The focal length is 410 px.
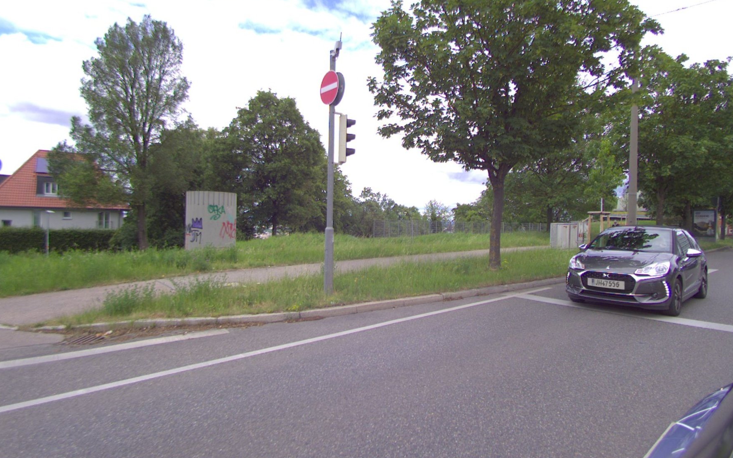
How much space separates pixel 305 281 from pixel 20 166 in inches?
2026

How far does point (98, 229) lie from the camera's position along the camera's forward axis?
43.3 m

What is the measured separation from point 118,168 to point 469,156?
28.9 metres

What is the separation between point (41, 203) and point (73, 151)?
14.4 m

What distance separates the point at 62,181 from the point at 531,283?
3573 centimetres

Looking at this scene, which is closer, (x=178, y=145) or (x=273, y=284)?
(x=273, y=284)

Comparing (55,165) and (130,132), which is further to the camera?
(130,132)

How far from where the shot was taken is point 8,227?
39.4 meters

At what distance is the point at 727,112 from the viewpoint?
778 inches

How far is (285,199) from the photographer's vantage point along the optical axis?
1422 inches

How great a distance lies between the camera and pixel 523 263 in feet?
38.7

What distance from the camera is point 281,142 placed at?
3289cm

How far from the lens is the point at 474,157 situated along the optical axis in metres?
13.0

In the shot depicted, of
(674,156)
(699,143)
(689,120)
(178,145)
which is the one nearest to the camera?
(699,143)

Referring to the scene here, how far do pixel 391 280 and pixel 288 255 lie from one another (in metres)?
5.22

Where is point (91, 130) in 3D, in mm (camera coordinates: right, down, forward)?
(-23276, -8063, 34301)

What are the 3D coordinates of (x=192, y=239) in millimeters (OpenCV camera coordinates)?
(-6945, 405, 16297)

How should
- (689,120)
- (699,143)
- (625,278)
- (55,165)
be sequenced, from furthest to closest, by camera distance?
1. (55,165)
2. (689,120)
3. (699,143)
4. (625,278)

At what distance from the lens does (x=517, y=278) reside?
380 inches

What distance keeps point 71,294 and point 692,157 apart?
78.6ft

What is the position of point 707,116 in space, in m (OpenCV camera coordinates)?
(17.12, -5.46, 20.94)

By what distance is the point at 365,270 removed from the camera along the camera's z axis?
9294 millimetres

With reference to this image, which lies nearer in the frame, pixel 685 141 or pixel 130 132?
pixel 685 141
